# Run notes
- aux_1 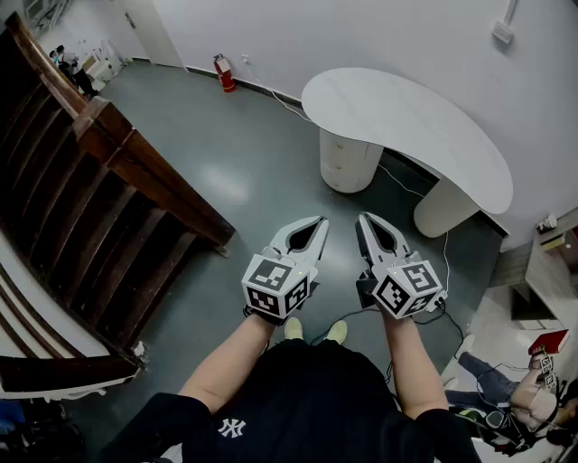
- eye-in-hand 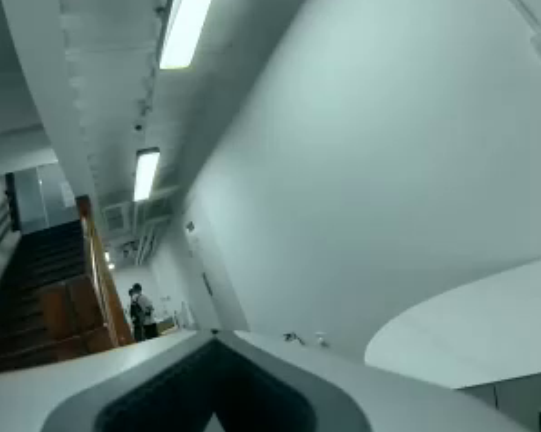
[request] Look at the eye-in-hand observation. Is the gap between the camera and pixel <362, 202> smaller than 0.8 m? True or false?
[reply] False.
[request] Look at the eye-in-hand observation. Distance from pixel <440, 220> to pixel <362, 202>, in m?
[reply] 0.36 m.
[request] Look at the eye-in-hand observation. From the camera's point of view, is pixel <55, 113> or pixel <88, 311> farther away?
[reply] Pixel <55, 113>.
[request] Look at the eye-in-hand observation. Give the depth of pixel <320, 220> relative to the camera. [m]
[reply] 1.53 m.
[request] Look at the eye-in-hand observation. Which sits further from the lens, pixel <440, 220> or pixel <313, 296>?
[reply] Pixel <313, 296>.
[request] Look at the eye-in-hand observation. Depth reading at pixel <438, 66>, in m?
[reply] 0.82 m.
